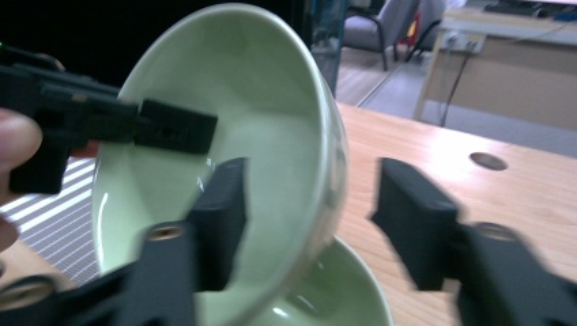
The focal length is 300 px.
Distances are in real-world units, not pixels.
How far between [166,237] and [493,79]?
1670 millimetres

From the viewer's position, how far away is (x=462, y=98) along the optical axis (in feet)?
4.778

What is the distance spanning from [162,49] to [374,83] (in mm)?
2892

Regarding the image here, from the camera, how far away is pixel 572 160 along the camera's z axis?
44.5cm

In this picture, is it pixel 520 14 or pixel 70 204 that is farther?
pixel 520 14

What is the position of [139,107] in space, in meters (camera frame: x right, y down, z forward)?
(-0.076, -0.028, 0.151)

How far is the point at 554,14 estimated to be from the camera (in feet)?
4.205

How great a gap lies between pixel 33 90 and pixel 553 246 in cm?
42.3

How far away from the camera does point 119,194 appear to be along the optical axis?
13.9 cm

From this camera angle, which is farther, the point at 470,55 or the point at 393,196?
the point at 470,55

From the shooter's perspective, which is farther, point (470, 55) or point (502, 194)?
point (470, 55)

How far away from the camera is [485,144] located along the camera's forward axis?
47.7 centimetres

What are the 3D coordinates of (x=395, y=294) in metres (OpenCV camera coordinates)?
(0.090, 0.110, 0.246)

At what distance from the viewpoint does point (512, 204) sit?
0.352m

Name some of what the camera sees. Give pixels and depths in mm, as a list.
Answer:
- tilted bowl (272, 102): 155 mm

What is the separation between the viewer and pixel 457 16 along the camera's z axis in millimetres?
1303

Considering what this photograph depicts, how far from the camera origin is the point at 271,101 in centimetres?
15.5

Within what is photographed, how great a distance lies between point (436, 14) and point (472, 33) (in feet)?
7.968
